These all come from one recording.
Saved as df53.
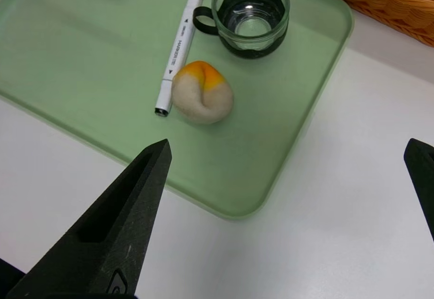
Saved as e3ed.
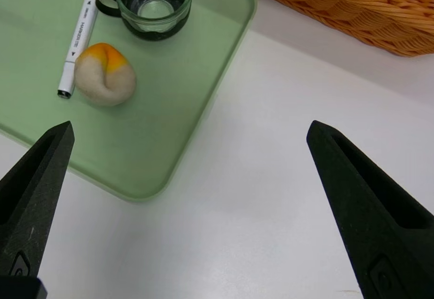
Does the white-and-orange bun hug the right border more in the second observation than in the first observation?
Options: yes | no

no

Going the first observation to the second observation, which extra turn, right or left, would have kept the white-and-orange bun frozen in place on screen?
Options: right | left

left

